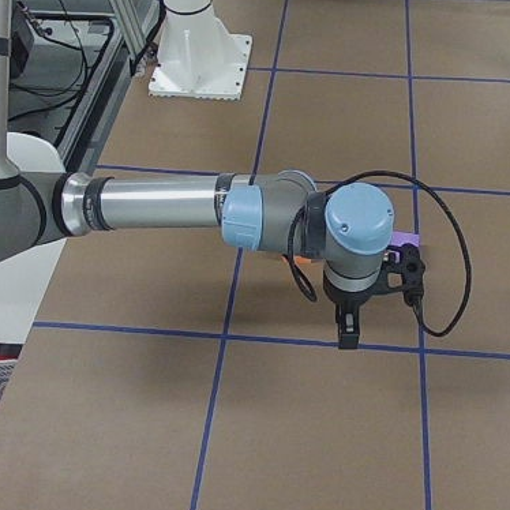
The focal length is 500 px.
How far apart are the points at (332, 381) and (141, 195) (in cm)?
52.4
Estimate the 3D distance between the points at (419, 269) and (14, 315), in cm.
129.6
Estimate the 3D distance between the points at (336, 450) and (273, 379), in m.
0.171
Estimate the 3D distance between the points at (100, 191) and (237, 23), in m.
1.045
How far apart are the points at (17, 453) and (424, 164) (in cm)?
104.0
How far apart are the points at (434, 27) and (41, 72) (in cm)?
198.2
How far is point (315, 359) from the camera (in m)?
0.995
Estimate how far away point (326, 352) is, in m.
1.001
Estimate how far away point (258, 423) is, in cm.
92.7
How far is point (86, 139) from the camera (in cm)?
241.6
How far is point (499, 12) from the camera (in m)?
1.632
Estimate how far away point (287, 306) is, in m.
1.057
